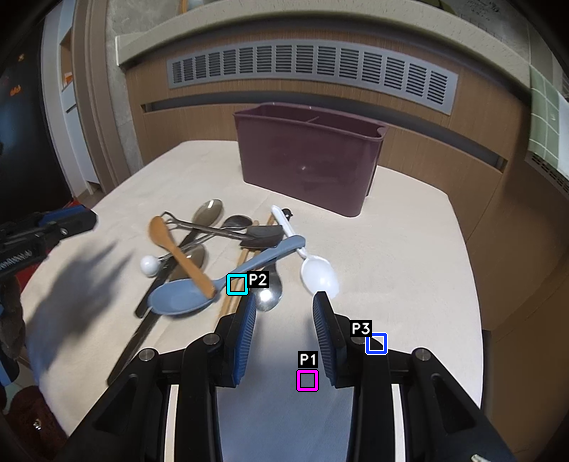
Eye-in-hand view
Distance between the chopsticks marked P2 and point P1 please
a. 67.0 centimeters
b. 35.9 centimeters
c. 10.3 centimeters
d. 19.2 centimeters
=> c
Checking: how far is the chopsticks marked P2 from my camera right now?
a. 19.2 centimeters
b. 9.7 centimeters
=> a
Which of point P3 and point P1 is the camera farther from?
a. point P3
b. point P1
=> b
